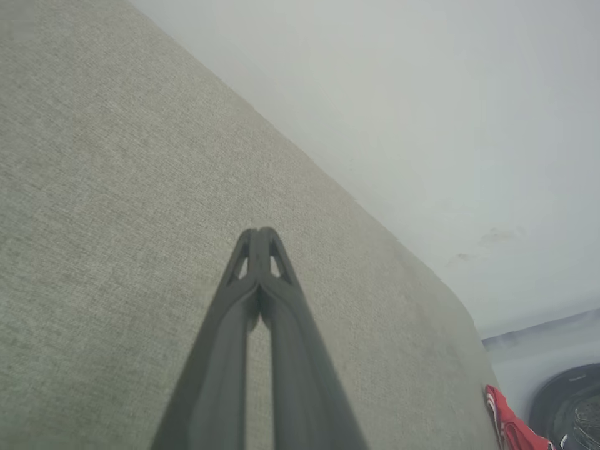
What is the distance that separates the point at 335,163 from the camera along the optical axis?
2.259 feet

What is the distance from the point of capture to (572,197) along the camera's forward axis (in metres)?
0.743

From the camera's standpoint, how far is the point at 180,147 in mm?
244

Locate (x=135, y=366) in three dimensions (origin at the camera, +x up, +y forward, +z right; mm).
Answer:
(-71, 148, -82)

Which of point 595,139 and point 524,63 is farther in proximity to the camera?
point 595,139

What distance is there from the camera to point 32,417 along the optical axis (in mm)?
113

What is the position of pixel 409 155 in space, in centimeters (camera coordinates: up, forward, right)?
(15.0, 67.3, 23.3)

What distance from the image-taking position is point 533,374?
1.096m

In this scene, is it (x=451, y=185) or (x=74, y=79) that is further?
(x=451, y=185)

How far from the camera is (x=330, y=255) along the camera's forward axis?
1.060 ft

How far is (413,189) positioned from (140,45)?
2.041 feet

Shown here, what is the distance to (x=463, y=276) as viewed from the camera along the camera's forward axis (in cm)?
94.9

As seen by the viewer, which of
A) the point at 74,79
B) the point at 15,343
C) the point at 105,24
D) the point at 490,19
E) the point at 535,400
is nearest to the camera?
the point at 15,343

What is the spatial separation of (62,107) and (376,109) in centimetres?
54.3

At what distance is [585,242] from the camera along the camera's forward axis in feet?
2.768

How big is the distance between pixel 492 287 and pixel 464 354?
629 millimetres

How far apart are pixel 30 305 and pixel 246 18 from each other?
1.775ft

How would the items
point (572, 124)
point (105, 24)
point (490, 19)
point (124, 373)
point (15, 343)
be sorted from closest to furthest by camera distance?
point (15, 343) < point (124, 373) < point (105, 24) < point (490, 19) < point (572, 124)

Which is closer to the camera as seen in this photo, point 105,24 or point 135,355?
point 135,355

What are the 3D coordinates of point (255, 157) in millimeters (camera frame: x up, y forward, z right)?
(73, 320, -47)

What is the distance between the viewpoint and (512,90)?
0.579 meters

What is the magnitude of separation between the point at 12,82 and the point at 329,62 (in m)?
0.492

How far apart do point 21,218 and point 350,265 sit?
0.284m
